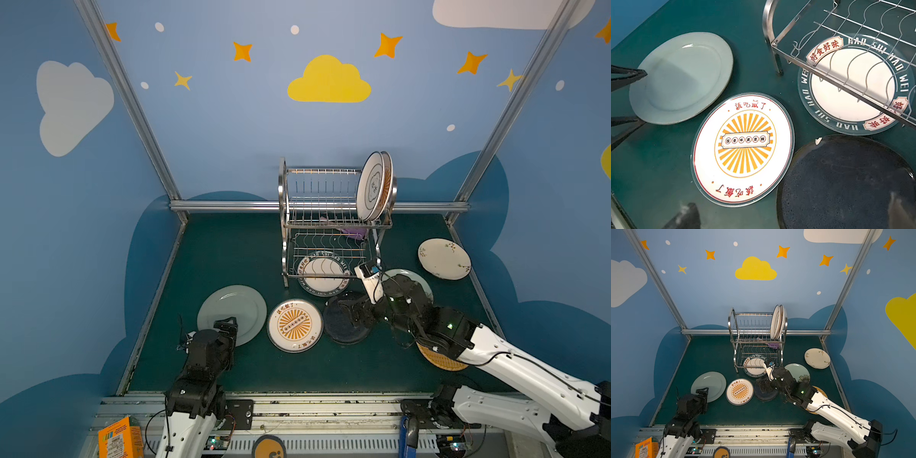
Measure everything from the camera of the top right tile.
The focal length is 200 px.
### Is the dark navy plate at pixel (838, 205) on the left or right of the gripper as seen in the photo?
right

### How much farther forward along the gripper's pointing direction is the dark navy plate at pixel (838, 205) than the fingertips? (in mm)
around 133 millimeters

